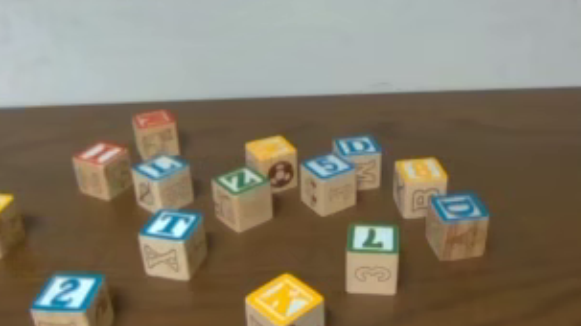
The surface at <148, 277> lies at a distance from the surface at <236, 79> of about 280 millimeters.
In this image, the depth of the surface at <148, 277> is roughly 385 millimeters.
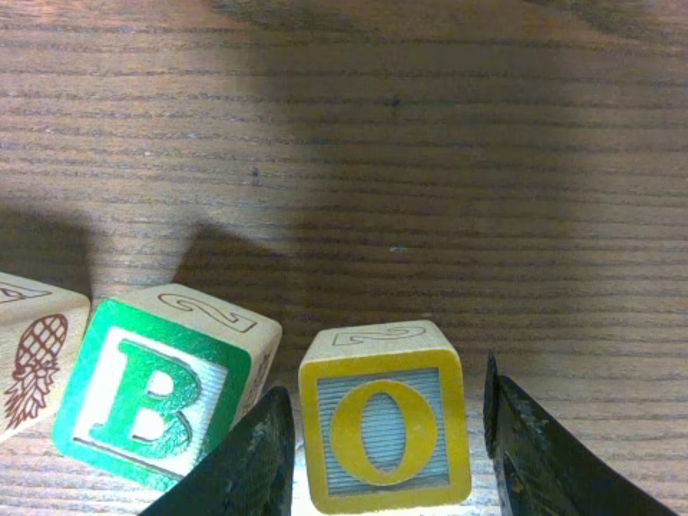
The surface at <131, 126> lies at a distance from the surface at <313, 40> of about 49 millimeters.
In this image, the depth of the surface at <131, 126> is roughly 116 millimeters.
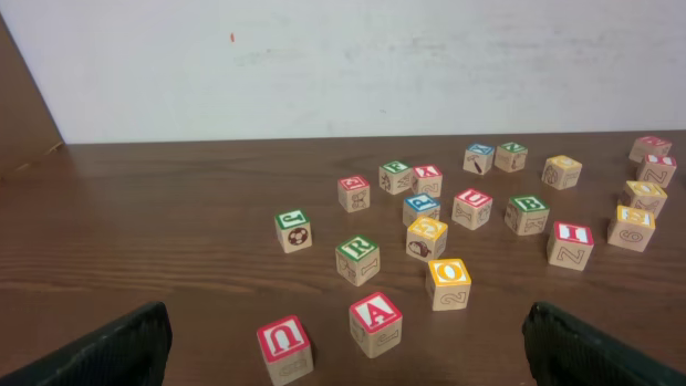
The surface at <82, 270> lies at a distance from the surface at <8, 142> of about 374 millimeters.
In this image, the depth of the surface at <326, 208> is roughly 437 millimeters.
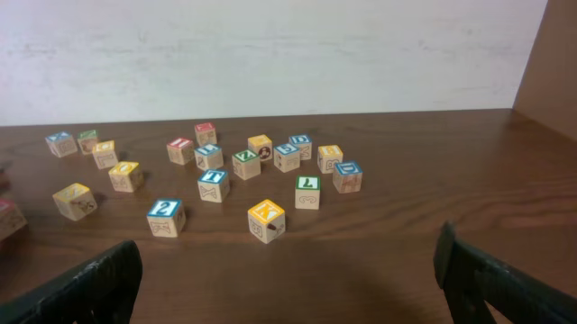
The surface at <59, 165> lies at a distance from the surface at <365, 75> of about 568 millimeters.
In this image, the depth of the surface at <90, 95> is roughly 572 millimeters.
